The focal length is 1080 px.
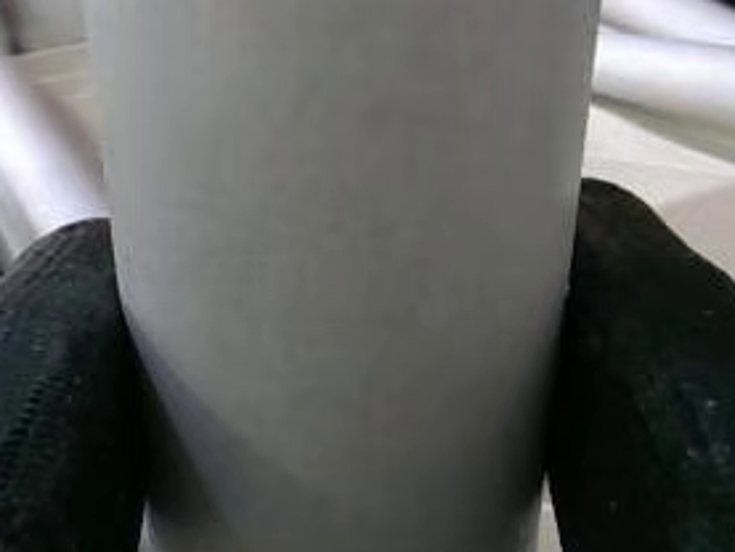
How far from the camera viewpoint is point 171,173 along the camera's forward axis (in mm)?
66

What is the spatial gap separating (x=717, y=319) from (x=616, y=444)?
1.0cm

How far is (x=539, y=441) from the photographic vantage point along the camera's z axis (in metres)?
0.09

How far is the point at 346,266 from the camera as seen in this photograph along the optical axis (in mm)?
66

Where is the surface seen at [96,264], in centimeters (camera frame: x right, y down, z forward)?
(-2.0, -0.1, 7.8)

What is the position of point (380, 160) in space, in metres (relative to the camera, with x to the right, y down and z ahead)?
(0.001, -0.007, 0.063)

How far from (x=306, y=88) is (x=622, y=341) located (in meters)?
0.03

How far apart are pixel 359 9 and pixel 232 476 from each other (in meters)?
0.04

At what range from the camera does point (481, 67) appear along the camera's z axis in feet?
0.21

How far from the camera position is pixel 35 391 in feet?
0.22

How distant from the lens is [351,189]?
0.06 m

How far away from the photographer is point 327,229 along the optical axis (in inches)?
2.55

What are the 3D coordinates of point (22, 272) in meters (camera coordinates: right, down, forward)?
(-0.025, 0.000, 0.077)

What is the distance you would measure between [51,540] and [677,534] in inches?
1.39

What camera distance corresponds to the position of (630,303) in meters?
0.07

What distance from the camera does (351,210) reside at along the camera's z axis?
0.06 meters
